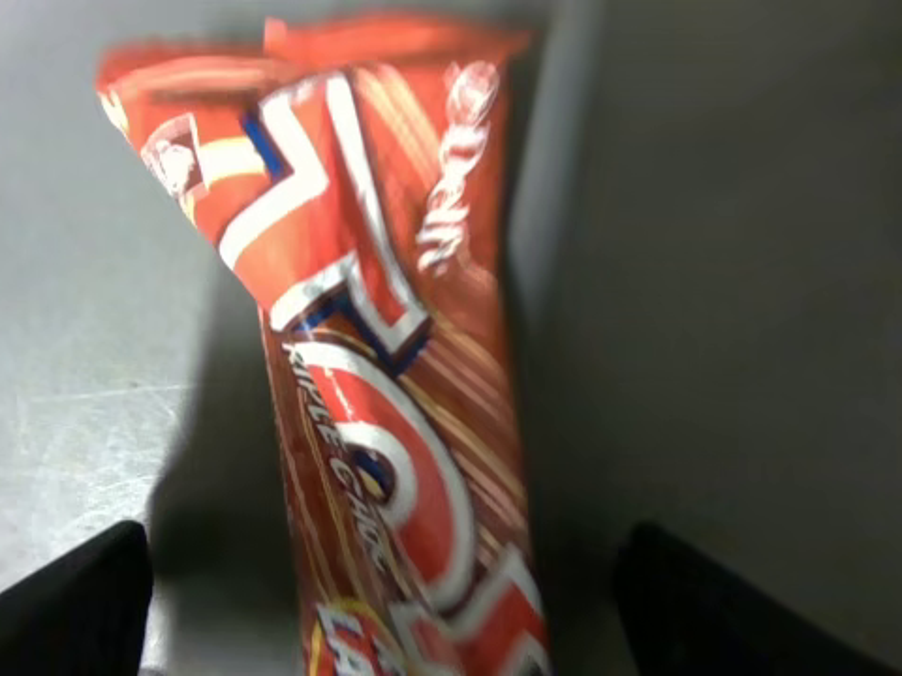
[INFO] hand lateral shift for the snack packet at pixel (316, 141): 0.7 centimeters left
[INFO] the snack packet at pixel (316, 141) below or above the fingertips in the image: above
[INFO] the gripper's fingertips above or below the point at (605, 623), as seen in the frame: above
